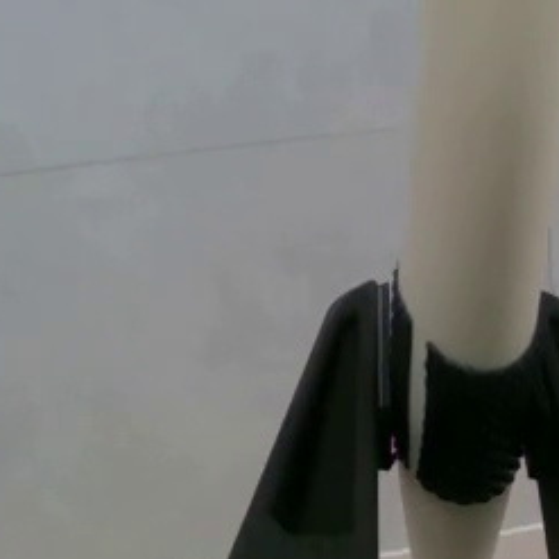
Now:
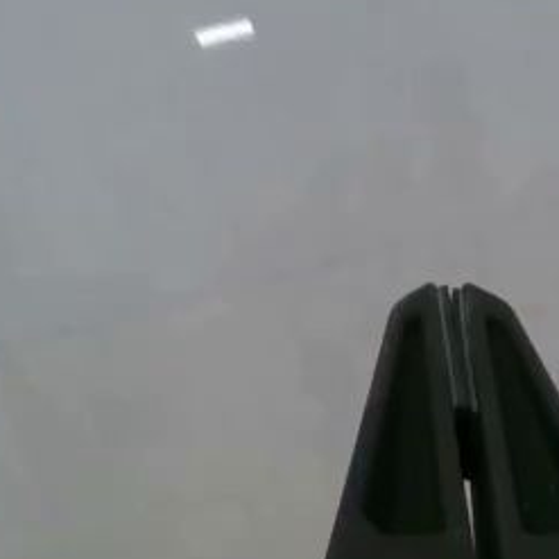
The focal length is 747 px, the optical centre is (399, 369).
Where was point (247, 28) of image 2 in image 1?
out of view
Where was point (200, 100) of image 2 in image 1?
out of view
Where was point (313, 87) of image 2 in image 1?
out of view
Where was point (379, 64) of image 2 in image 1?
out of view
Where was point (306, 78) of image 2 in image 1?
out of view
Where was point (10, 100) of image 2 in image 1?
out of view
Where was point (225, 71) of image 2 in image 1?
out of view
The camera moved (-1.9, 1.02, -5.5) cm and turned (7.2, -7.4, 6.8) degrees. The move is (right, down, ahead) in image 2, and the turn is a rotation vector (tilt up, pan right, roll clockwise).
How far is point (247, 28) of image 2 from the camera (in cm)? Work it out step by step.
Match in image 1: out of view, so can't triangulate
Depth ≈ 59.9 cm
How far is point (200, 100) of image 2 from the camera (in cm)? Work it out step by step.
Match in image 1: out of view, so can't triangulate
Depth ≈ 60.7 cm
